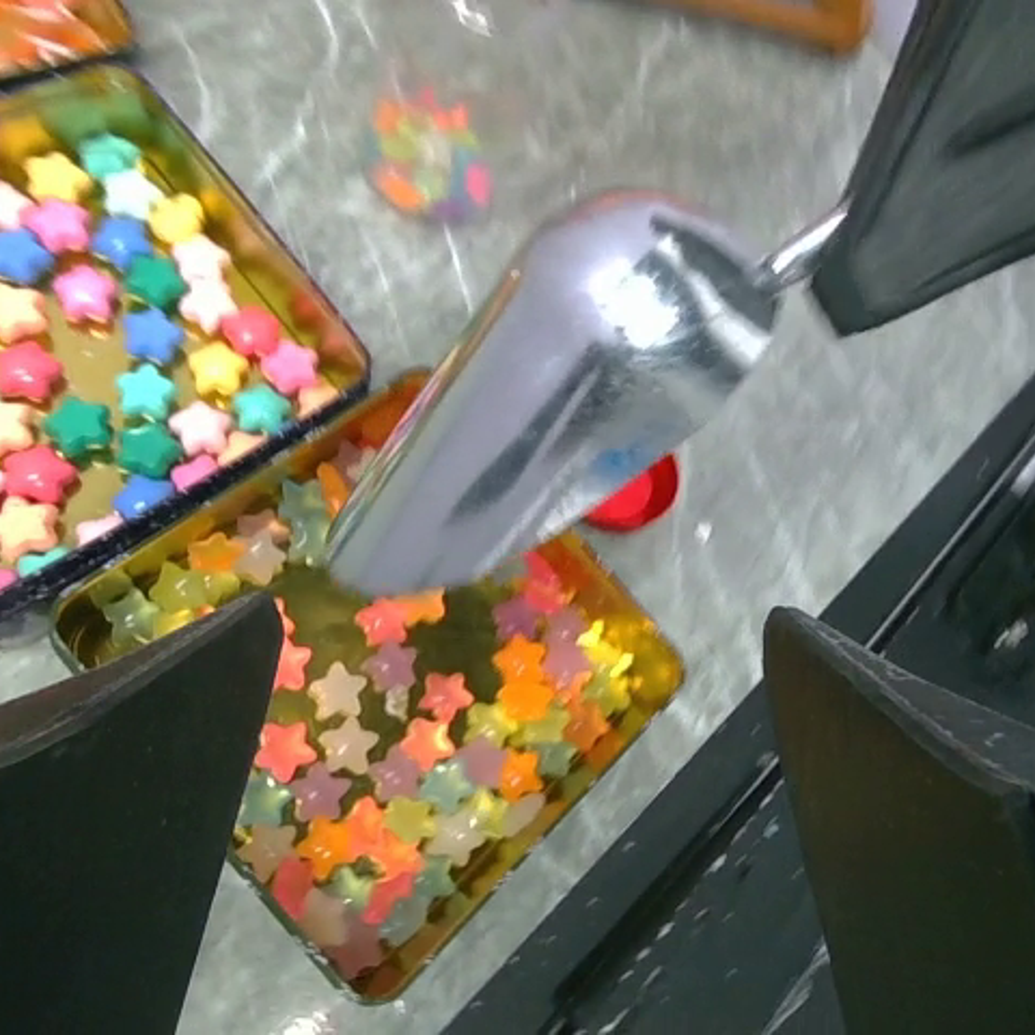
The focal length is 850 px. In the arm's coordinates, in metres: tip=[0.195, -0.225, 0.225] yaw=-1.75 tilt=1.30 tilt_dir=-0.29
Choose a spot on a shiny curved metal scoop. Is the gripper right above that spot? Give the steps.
Shiny curved metal scoop: pixel (628, 318)
Where the gripper would land: (345, 757)
Offset right in the picture ≈ 0.010 m
Offset up in the picture ≈ 0.051 m
Picture right, in the arm's axes = (cos(yaw), sin(yaw)) = (cos(-1.75), sin(-1.75)) = (-0.178, -0.984)
Picture up, in the arm's axes = (-sin(yaw), cos(yaw)) = (0.984, -0.178)
Move = offset right × picture right + offset up × picture up = 0.010 × (-0.178, -0.984) + 0.051 × (0.984, -0.178) = (0.048, -0.019) m
Target = tip + move = (0.195, -0.225) + (0.048, -0.019) = (0.243, -0.244) m
Distance to move = √(0.048² + (-0.019)²) = 0.052 m
Lined up (within 0.02 m)? 0.052 ≥ 0.02, so no
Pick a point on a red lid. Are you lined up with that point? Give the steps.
Red lid: pixel (652, 490)
Where the gripper would land: (345, 757)
Offset right in the picture ≈ 0.137 m
Offset up in the picture ≈ 0.138 m
Picture right, in the arm's axes = (cos(yaw), sin(yaw)) = (cos(-1.75), sin(-1.75)) = (-0.178, -0.984)
Picture up, in the arm's axes = (-sin(yaw), cos(yaw)) = (0.984, -0.178)
Move = offset right × picture right + offset up × picture up = 0.137 × (-0.178, -0.984) + 0.138 × (0.984, -0.178) = (0.111, -0.159) m
Target = tip + move = (0.195, -0.225) + (0.111, -0.159) = (0.306, -0.384) m
Distance to move = √(0.111² + (-0.159)²) = 0.194 m
Lined up (within 0.02 m)? 0.194 ≥ 0.02, so no
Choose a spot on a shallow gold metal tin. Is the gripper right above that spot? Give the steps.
Shallow gold metal tin: pixel (322, 609)
Where the gripper would land: (345, 757)
Offset right in the picture ≈ -0.016 m
Offset up in the picture ≈ 0.058 m
Picture right, in the arm's axes = (cos(yaw), sin(yaw)) = (cos(-1.75), sin(-1.75)) = (-0.178, -0.984)
Picture up, in the arm's axes = (-sin(yaw), cos(yaw)) = (0.984, -0.178)
Move = offset right × picture right + offset up × picture up = -0.016 × (-0.178, -0.984) + 0.058 × (0.984, -0.178) = (0.060, 0.005) m
Target = tip + move = (0.195, -0.225) + (0.060, 0.005) = (0.255, -0.220) m
Distance to move = √(0.060² + 0.005²) = 0.060 m
Lined up (within 0.02 m)? 0.060 ≥ 0.02, so no
